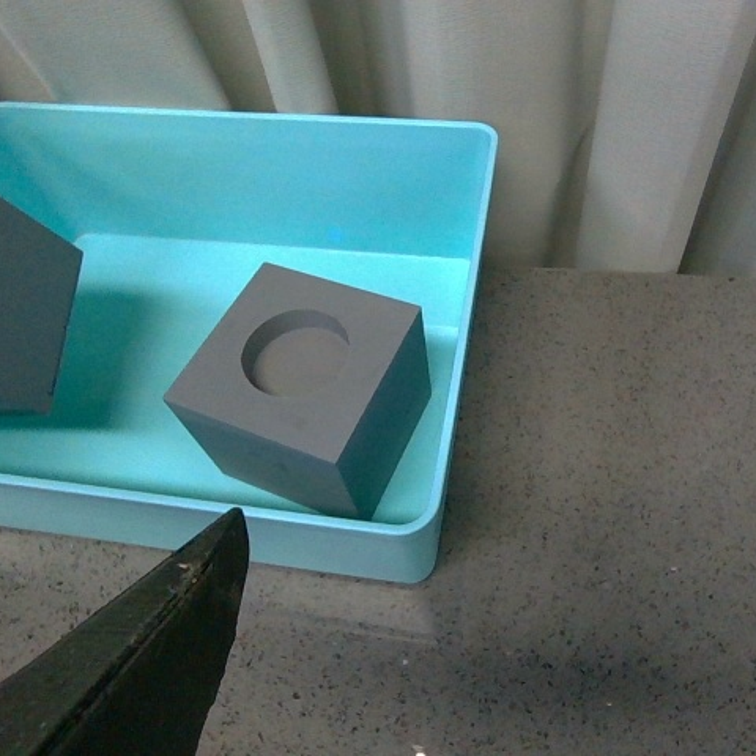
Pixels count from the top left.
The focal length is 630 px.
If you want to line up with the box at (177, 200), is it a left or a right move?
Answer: Going by the photo, left.
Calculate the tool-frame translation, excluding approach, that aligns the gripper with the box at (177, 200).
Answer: Move 187 millimeters left and 32 millimeters down.
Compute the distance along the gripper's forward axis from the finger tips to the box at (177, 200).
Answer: 348 millimeters along the approach axis.
